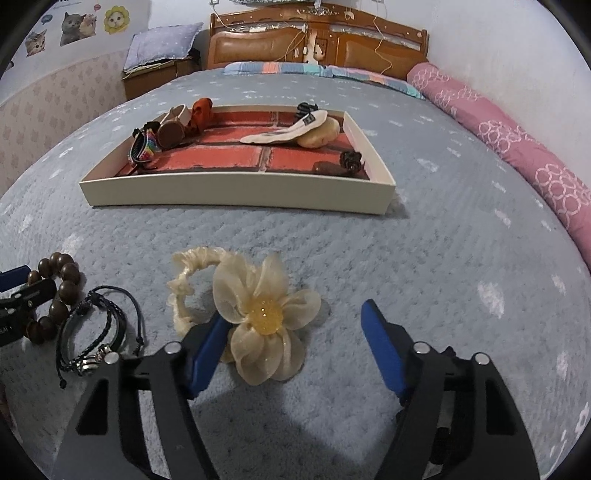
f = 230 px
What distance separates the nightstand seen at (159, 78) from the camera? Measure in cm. 118.3 centimeters
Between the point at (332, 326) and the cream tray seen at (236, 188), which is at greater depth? the cream tray seen at (236, 188)
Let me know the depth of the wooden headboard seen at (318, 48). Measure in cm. 123.6 centimeters
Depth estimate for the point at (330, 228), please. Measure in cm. 18.5 centimeters
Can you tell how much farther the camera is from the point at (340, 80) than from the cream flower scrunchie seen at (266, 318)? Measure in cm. 92.5 centimeters
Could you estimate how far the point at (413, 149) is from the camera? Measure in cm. 33.5 centimeters
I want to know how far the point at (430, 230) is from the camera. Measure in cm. 19.1 centimeters
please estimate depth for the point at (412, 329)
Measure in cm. 12.6 centimeters
